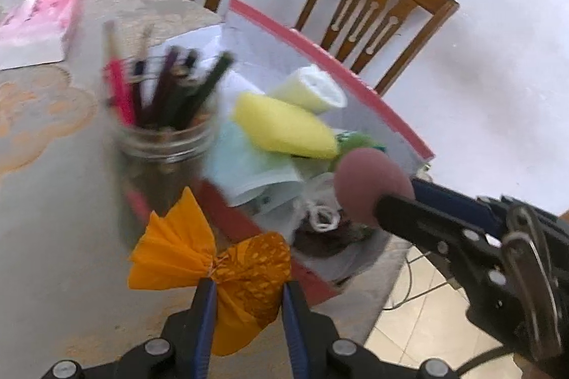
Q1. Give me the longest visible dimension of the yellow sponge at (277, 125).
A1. 81 mm

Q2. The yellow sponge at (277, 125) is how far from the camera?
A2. 201 mm

